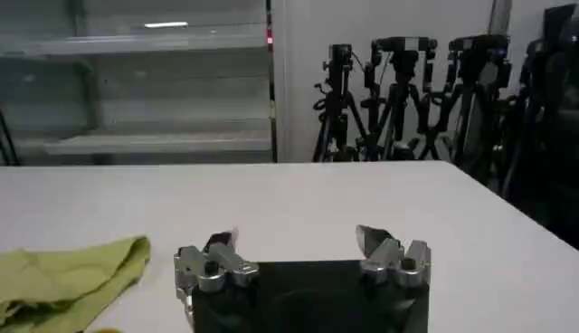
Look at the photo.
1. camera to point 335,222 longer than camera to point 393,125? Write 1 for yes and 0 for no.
0
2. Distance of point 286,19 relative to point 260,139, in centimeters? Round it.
71 centimeters
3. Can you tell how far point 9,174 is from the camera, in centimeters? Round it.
66 centimeters
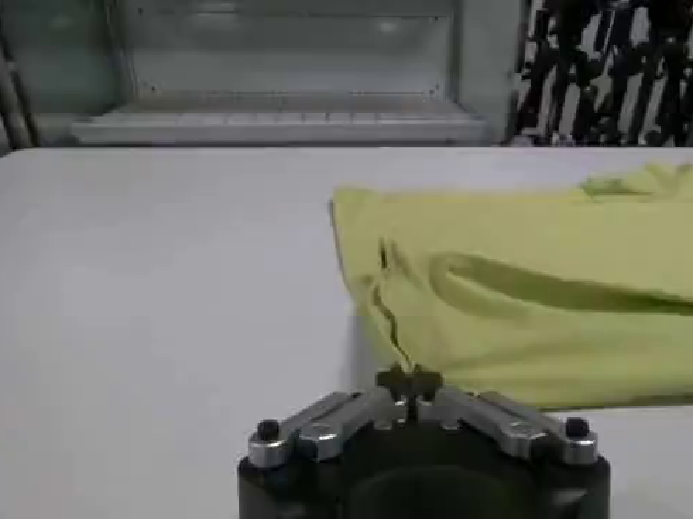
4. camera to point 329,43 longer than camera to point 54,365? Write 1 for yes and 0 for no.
1
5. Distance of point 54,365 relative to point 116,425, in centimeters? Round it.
6 centimeters
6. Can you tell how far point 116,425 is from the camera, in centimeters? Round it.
20 centimeters
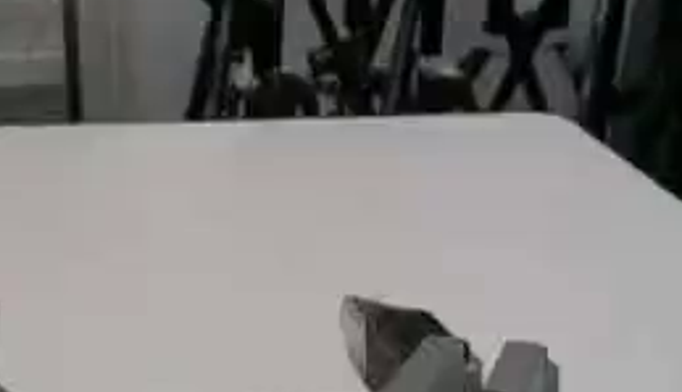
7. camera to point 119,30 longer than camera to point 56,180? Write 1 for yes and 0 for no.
1
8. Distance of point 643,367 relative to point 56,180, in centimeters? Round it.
36 centimeters
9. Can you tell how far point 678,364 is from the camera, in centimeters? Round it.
42 centimeters
